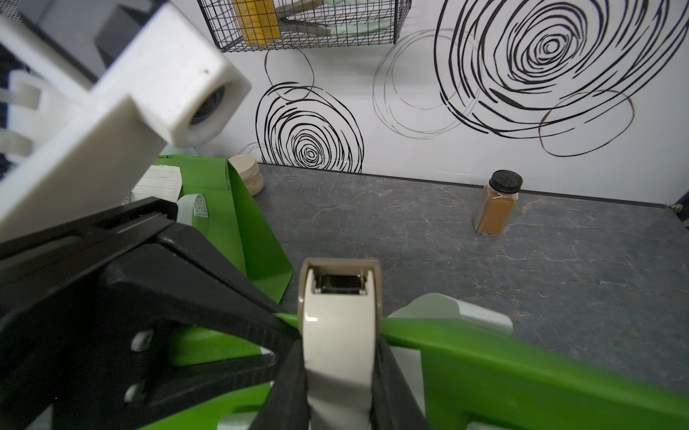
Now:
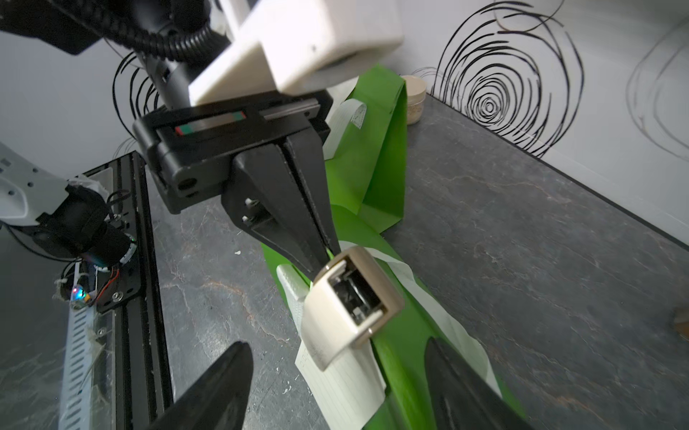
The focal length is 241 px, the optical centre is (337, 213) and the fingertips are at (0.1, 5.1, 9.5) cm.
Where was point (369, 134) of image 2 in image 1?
[220, 216]
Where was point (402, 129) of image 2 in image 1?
[249, 199]
